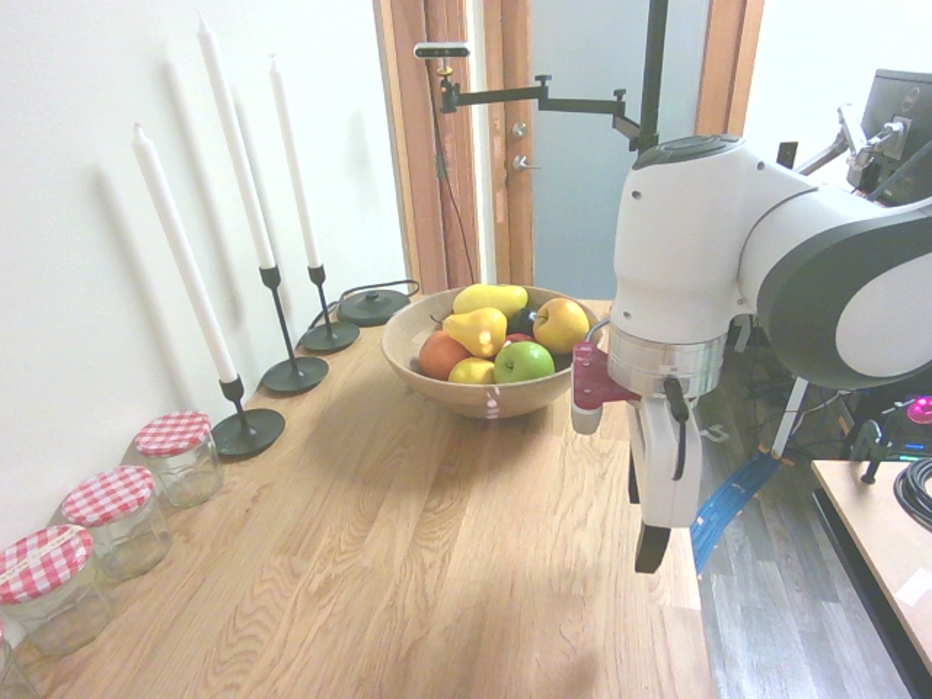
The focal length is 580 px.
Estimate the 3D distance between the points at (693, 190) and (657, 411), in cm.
15.4
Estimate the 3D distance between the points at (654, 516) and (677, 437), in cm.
6.7
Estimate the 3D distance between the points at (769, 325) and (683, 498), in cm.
13.2
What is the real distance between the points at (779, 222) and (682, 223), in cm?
6.0
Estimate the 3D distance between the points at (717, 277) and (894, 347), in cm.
11.2
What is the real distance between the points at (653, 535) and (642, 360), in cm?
15.4
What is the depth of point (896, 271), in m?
0.288
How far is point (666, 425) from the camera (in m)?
0.398
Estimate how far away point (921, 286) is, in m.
0.286
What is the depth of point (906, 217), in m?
0.293
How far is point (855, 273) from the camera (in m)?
0.294
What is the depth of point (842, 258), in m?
0.298
